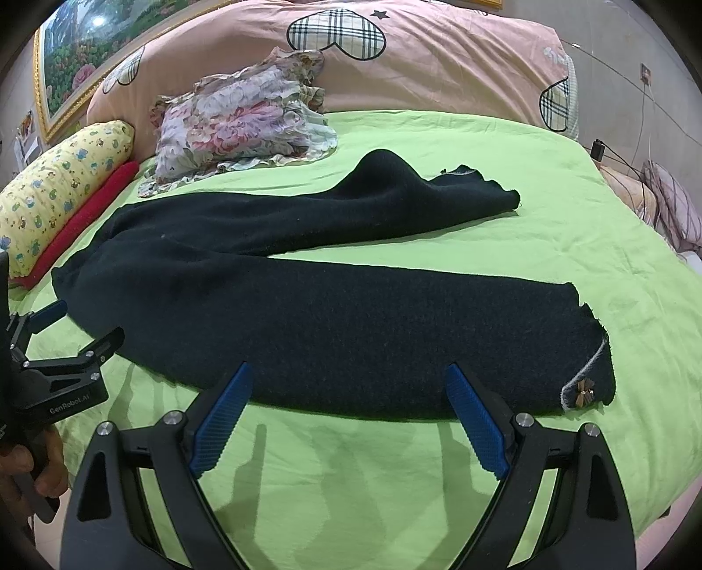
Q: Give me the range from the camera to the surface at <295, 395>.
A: The depth is 14.5 cm.
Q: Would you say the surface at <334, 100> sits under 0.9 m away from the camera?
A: yes
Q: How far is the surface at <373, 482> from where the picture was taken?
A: That's 10.1 cm.
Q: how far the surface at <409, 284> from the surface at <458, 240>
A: It's about 8.3 cm.
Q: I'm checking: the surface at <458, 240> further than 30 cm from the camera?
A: no
